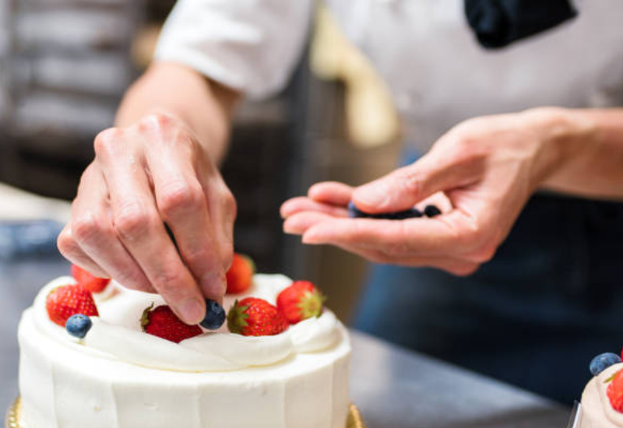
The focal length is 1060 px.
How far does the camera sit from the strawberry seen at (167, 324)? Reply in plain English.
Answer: 21.5 inches.
